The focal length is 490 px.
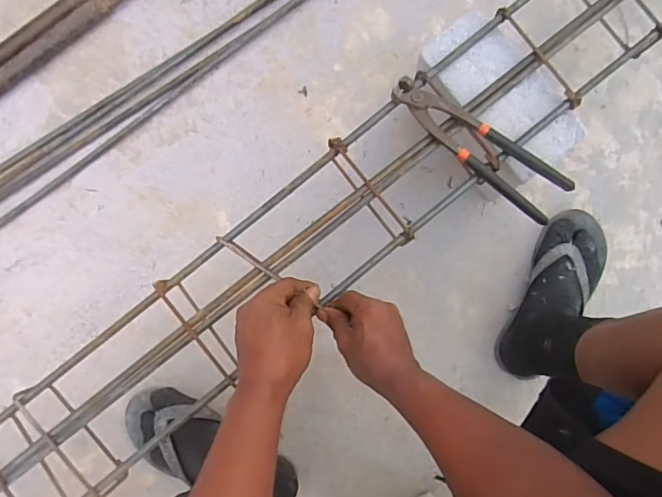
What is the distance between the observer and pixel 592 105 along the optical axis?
0.744 m

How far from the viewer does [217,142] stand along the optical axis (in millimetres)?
746

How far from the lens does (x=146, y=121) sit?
2.450 feet

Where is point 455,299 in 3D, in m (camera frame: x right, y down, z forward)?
(0.185, 0.076, 0.717)

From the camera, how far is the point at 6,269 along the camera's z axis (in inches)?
29.10

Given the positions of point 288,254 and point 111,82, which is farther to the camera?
point 111,82

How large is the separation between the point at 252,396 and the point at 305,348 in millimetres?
64

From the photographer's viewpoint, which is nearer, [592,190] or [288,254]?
[288,254]

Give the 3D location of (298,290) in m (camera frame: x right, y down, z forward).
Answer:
(-0.030, 0.040, 0.468)

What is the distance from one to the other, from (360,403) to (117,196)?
0.463 metres

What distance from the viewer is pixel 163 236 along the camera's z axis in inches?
29.09

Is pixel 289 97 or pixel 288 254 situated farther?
pixel 289 97

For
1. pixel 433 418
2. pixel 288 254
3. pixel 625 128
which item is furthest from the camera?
pixel 625 128

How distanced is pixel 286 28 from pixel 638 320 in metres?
0.617

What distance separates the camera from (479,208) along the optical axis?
0.718 metres

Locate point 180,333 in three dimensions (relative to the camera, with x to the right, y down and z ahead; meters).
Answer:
(-0.161, 0.093, 0.548)

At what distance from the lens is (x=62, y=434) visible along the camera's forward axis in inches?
21.82

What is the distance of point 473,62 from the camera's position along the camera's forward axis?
0.571m

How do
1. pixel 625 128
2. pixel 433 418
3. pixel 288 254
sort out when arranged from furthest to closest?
pixel 625 128
pixel 288 254
pixel 433 418

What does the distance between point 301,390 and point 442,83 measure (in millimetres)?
458

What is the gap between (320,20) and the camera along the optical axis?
753 mm

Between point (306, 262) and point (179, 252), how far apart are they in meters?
0.185

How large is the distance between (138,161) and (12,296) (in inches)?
10.26
